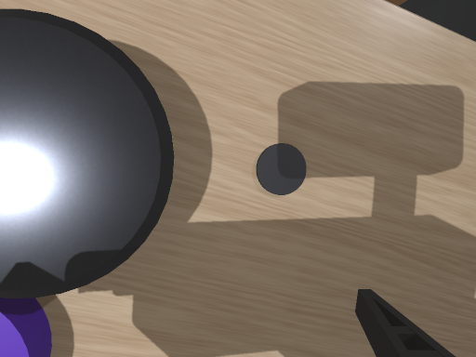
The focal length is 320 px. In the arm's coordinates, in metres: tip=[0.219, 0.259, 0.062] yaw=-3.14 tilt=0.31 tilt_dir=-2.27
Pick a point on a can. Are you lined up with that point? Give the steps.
Can: at (73, 155)
Spot straight below the gripper: (168, 238)
Offset right in the picture ≈ -0.026 m
Offset up in the picture ≈ 0.034 m
Picture right, in the arm's axes = (cos(yaw), sin(yaw)) = (cos(-3.14), sin(-3.14)) = (-1.000, -0.002)
Picture up, in the arm's axes = (-sin(yaw), cos(yaw)) = (0.002, -1.000)
Move = offset right * picture right + offset up * picture up = -0.026 * (-1.000, -0.002) + 0.034 * (0.002, -1.000) = (0.026, -0.034) m
Target = tip + move = (0.219, 0.259) + (0.026, -0.034) = (0.245, 0.225) m
Length of the move = sqrt(0.026^2 + (-0.034)^2) = 0.043 m
Lined up (within 0.02 m)? 0.043 >= 0.02, so no
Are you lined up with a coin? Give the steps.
Coin: at (281, 169)
Spot straight below the gripper: (168, 238)
Offset right in the picture ≈ 0.049 m
Offset up in the picture ≈ 0.030 m
Picture right, in the arm's axes = (cos(yaw), sin(yaw)) = (cos(-3.14), sin(-3.14)) = (-1.000, -0.002)
Picture up, in the arm's axes = (-sin(yaw), cos(yaw)) = (0.002, -1.000)
Move = offset right * picture right + offset up * picture up = 0.049 * (-1.000, -0.002) + 0.030 * (0.002, -1.000) = (-0.049, -0.030) m
Target = tip + move = (0.219, 0.259) + (-0.049, -0.030) = (0.170, 0.229) m
Length of the move = sqrt((-0.049)^2 + (-0.030)^2) = 0.057 m
Lined up (within 0.02 m)? 0.057 >= 0.02, so no
